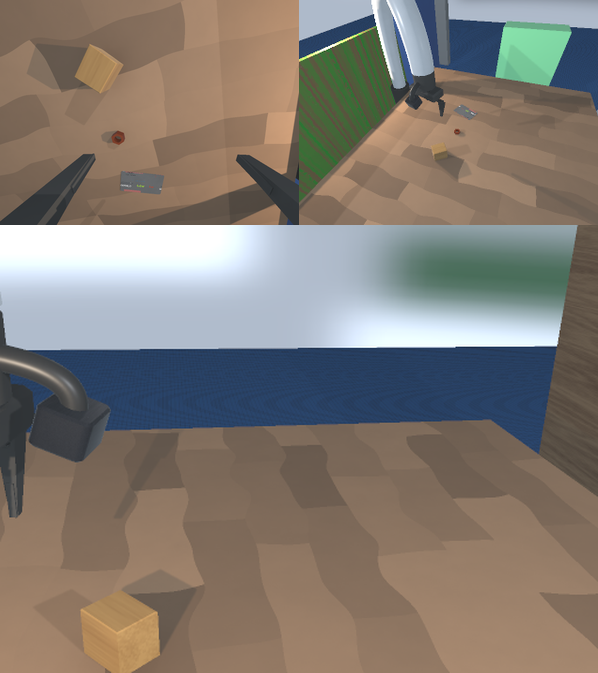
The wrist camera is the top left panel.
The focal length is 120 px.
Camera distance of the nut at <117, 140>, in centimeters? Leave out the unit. 21
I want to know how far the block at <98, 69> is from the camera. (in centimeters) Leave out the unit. 14
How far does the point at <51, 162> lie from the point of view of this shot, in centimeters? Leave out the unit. 23
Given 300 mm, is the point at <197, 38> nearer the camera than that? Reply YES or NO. YES.
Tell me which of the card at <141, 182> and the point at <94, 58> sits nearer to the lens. point at <94, 58>
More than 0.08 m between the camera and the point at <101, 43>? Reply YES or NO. YES.
